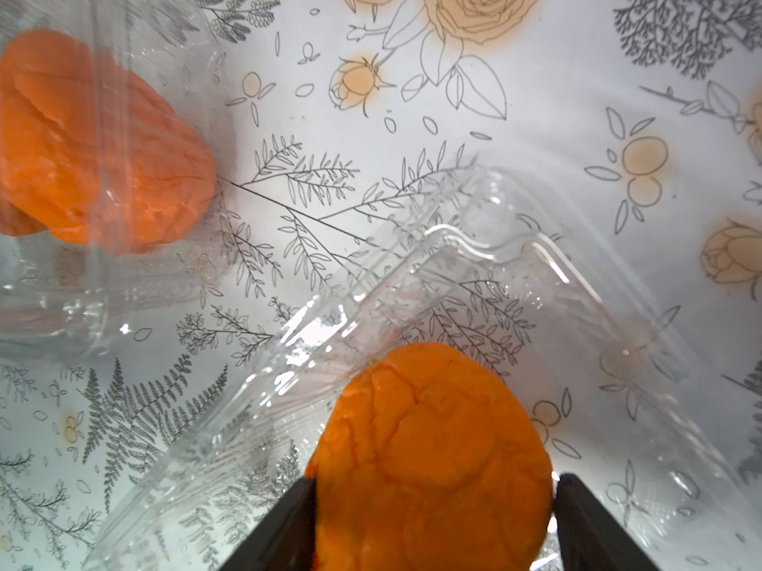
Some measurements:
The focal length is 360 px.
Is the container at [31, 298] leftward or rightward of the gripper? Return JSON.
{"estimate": "left"}

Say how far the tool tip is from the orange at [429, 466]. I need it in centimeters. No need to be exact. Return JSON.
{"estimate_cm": 2}

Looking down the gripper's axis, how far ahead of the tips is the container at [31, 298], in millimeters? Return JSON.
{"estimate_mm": 106}

